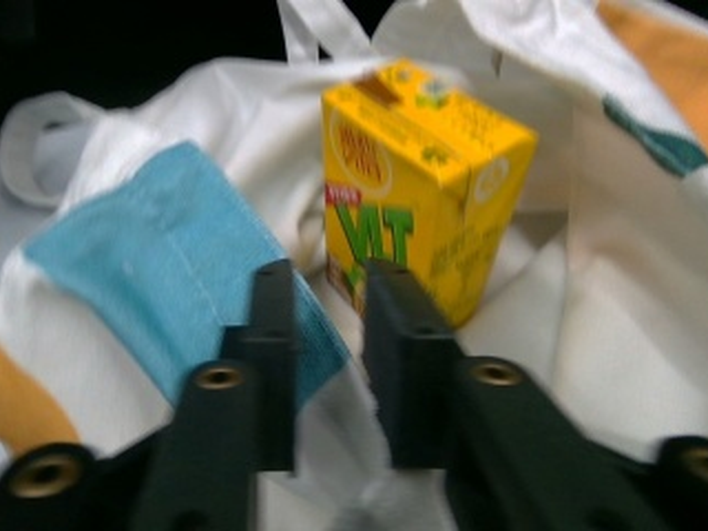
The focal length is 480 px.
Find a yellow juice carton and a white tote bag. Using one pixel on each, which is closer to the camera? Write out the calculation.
Yellow juice carton: pixel (428, 153), depth ≈ 14.4 cm
White tote bag: pixel (620, 308), depth ≈ 18.3 cm
Compare the depths: 14.4 < 18.3
Closer to the camera: yellow juice carton
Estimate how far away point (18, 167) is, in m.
0.306
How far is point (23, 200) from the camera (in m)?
0.297
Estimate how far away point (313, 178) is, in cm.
23.7
